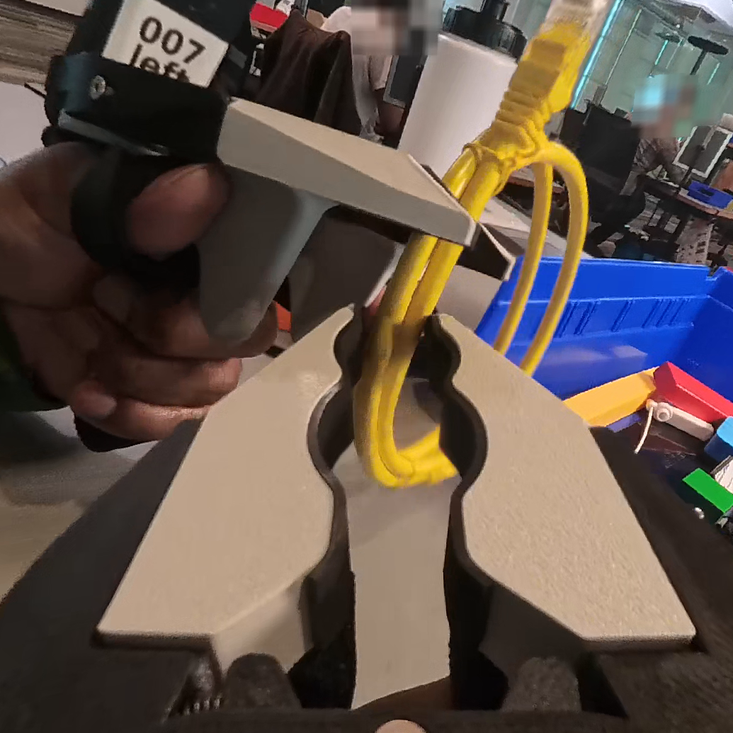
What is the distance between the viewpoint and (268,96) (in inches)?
99.94

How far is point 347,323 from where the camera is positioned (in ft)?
0.409

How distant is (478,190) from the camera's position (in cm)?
13.0

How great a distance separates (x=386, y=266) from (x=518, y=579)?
0.113 metres

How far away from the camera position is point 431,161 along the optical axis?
453 mm

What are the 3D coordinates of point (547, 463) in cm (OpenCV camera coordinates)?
(2.8, 1.5, 8.6)

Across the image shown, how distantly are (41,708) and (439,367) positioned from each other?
0.291 feet

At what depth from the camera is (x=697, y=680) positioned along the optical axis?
5.9 cm

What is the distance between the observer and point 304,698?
7.02 inches

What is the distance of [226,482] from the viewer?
8.5 cm

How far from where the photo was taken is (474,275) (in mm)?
567

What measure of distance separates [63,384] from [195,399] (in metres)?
0.046

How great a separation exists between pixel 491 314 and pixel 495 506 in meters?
0.228

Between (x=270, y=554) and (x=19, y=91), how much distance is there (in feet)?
2.314

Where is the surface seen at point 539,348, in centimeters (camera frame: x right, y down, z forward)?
(6.5, -0.7, 20.8)

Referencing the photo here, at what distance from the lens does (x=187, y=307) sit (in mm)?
179

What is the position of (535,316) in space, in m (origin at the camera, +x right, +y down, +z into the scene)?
(0.097, -0.029, 0.320)
